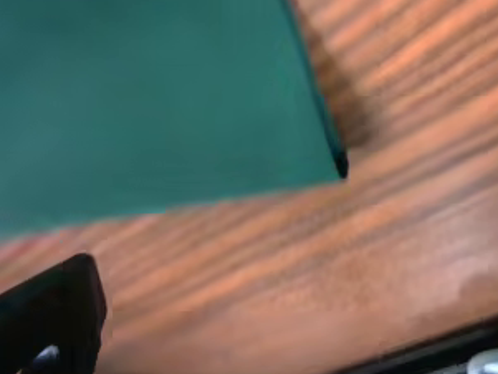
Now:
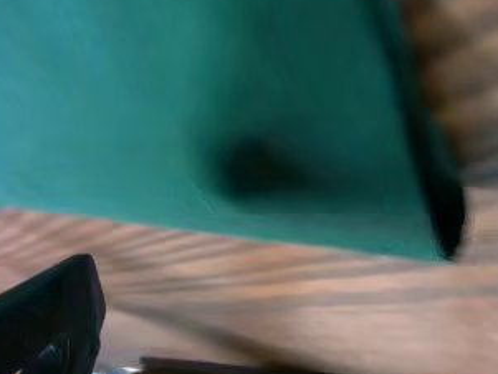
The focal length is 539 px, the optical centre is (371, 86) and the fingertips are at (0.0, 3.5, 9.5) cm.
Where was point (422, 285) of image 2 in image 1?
[321, 249]
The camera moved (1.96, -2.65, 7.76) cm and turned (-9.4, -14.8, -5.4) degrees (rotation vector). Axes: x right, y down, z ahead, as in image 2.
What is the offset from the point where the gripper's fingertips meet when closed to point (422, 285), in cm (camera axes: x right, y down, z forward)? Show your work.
Same point in image 1: (321, 249)
Lens distortion: small
Without the rotation = (321, 249) rotated by (9.4, 14.8, 5.4) degrees = (450, 158)
Parallax in y = 158 - 285 = -127 px
Pixels from centre = 158 - 86 = 72 px
Depth = (focal length * move down - pixels from centre * move ahead) / parallax = (539 * (-2.65) - 72 * 7.76) / (-127) = (-1428.35 - 558.72) / (-127) = -1987.07 / (-127) = 15.6 cm
Right of the camera = (x - centre x) * depth / focal length = (422 - 371) * 15.6 / 539 = 1.5 cm
Down from the camera = (y - centre y) * depth / focal length = (285 - 86) * 15.6 / 539 = 5.8 cm
Offset = (right, down, depth) - fingertips = (1.5, 5.8, 15.6) - (0.0, 3.5, 9.5) = (1.5, 2.3, 6.1) cm
Between the fingers? no
